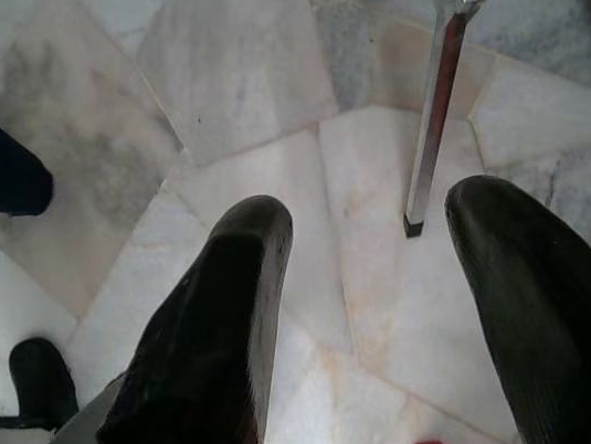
Tell me how far into the scene the rack leg seen at x=439, y=99 sits, measured from the camera. (Unit: centimeters) Use a full sentence.

The rack leg seen at x=439, y=99 lies at roughly 42.7 centimetres from the camera.

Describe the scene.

The camera looks down at a floor of pale, irregular marble pieces with grey and tan patches. Two dark, rounded gripper fingers reach in from the bottom, and a shiny metal leg with a dark tip stands near the right one. Other dark, rounded shapes show at the left edge.

Point x=0, y=18 is how far from the camera (centimeters)? Tell me briefly.

Judging by eye, point x=0, y=18 is 65.5 centimetres from the camera.

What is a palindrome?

A palindrome is a word or phrase that reads the same forwards and backwards.

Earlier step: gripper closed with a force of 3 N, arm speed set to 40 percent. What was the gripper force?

3 N

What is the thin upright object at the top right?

A shiny metal leg

